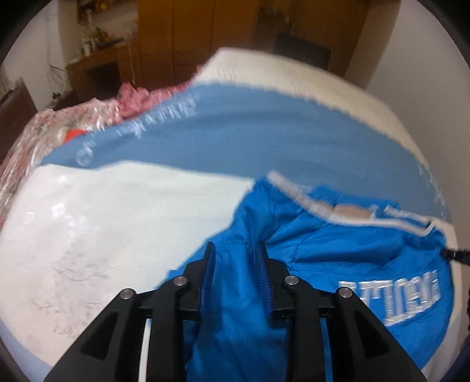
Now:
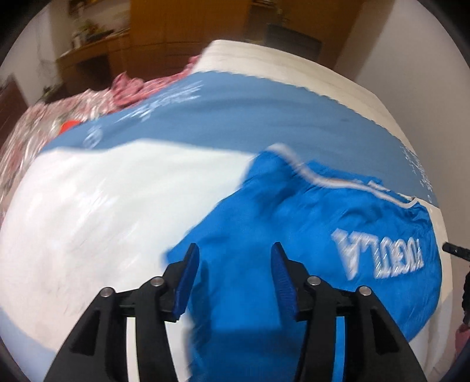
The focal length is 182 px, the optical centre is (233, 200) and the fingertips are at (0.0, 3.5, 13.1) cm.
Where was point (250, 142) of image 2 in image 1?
[251, 163]
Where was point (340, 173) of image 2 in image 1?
[351, 198]
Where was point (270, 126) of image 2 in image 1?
[274, 144]
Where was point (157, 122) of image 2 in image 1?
[151, 139]
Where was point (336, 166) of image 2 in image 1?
[347, 189]
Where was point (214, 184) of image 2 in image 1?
[206, 215]
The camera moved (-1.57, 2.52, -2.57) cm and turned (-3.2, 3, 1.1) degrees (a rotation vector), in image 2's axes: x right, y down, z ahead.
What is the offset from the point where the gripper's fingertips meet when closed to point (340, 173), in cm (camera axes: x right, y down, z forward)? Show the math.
Same point in image 1: (351, 198)
Lens distortion: too large to triangulate
Depth ≈ 25.3 cm
Right of the camera ≈ 17.2 cm
Down from the camera ≈ -4.4 cm
From the fingertips = (right, down, depth) − fingertips = (17.2, -4.4, 25.3) − (0.0, 3.5, 13.1) = (17.2, -7.9, 12.2) cm
Would the fingertips close on that exact spot? no
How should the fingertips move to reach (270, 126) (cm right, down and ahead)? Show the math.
Same point in image 1: (274, 144)
Lens distortion: small
Without the rotation = (274, 144) rotated by (3.2, -3, -1.1) degrees = (264, 133)
Shift in y = 133 − 126 = 7 px, too small to triangulate
Depth ≈ 29.2 cm
Right of the camera ≈ 6.3 cm
Down from the camera ≈ -12.9 cm
From the fingertips = (right, down, depth) − fingertips = (6.3, -12.9, 29.2) − (0.0, 3.5, 13.1) = (6.3, -16.4, 16.1) cm
Would the fingertips close on that exact spot? no
